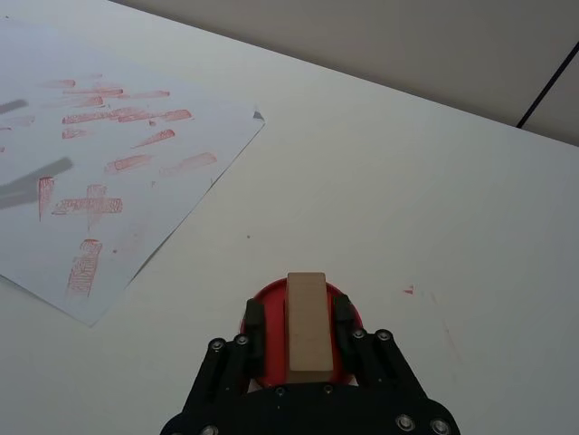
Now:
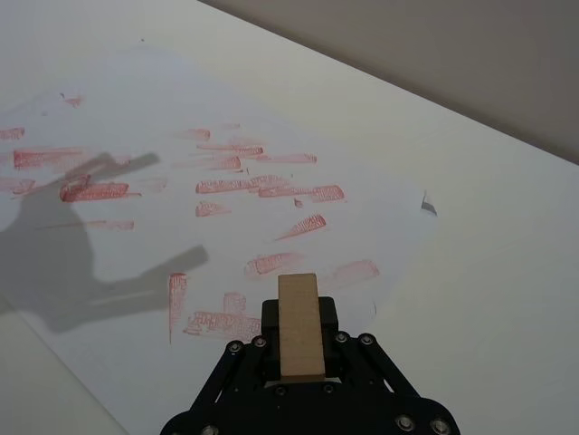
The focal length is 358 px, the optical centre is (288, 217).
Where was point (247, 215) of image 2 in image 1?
[108, 134]
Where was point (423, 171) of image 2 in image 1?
[257, 94]
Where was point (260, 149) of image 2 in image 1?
[120, 91]
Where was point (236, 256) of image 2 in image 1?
[98, 161]
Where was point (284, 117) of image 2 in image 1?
[142, 67]
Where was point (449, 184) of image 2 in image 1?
[276, 101]
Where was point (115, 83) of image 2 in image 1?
out of view
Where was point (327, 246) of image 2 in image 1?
[175, 148]
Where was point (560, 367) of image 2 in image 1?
[347, 200]
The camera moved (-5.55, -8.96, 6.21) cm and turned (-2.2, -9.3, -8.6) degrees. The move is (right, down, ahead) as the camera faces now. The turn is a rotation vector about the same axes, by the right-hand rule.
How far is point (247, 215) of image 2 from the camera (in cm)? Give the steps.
Match in image 1: (108, 134)
Lens distortion: small
Corrected for the turn = (108, 134) rotated by (2.2, 9.3, 8.6) degrees = (188, 104)
Shift in y = 104 − 215 = -111 px
Pixels from centre = 104 − 217 = -113 px
Depth = (focal length × move down − pixels from centre × move ahead) / shift = (358 × (-8.96) − (-113) × 6.21) / (-111) = (-3207.68 − (-701.73)) / (-111) = -2505.95 / (-111) = 22.6 cm
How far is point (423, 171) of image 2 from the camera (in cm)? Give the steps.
Match in image 1: (257, 94)
Lens distortion: small
Corrected for the turn = (257, 94) rotated by (2.2, 9.3, 8.6) degrees = (335, 79)
Shift in y = 79 − 171 = -92 px
Pixels from centre = 79 − 217 = -138 px
Depth = (focal length × move down − pixels from centre × move ahead) / shift = (358 × (-8.96) − (-138) × 6.21) / (-92) = (-3207.68 − (-856.98)) / (-92) = -2350.7 / (-92) = 25.6 cm
